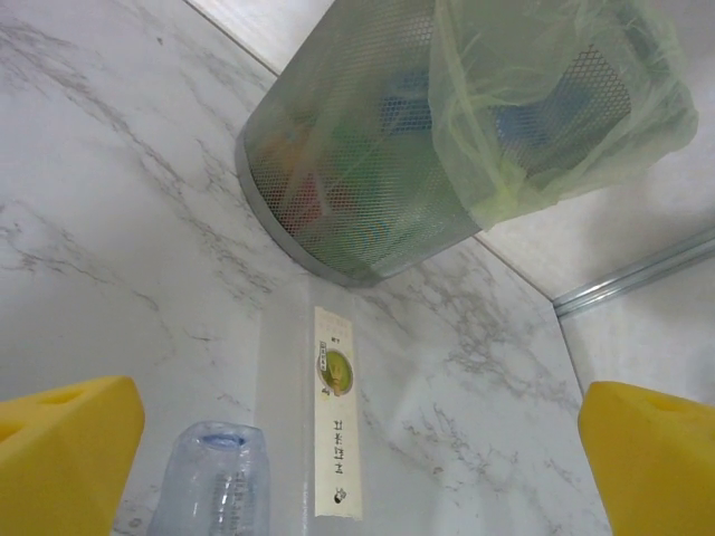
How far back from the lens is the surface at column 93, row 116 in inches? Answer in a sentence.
The distance from the camera to the surface at column 93, row 116 is 12.1 inches.

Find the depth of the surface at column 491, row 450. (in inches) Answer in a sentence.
From where the picture was taken, the surface at column 491, row 450 is about 18.1 inches away.

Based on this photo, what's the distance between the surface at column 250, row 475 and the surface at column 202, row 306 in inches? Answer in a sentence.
The estimated distance from the surface at column 202, row 306 to the surface at column 250, row 475 is 4.4 inches.

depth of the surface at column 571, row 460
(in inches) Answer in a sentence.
The surface at column 571, row 460 lies at roughly 22.9 inches from the camera.

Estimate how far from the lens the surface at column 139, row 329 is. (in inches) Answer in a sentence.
The surface at column 139, row 329 has a depth from the camera of 10.2 inches.

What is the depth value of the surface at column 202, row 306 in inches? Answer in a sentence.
The distance from the camera to the surface at column 202, row 306 is 11.7 inches.

